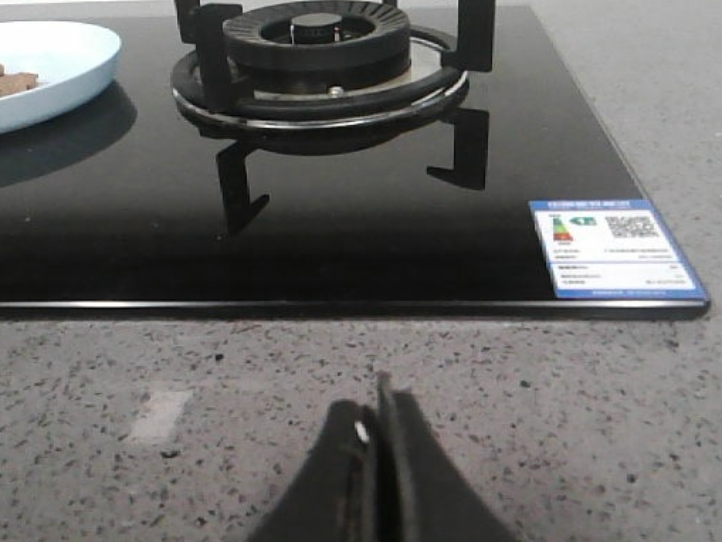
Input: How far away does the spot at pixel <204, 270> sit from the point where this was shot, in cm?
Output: 25 cm.
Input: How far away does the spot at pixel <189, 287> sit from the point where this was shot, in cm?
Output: 24 cm.
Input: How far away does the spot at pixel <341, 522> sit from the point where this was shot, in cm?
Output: 8 cm.
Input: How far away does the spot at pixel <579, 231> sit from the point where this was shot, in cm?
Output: 26 cm.
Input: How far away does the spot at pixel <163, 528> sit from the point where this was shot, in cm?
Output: 17 cm.
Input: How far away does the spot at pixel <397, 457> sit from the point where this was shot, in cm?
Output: 9 cm.
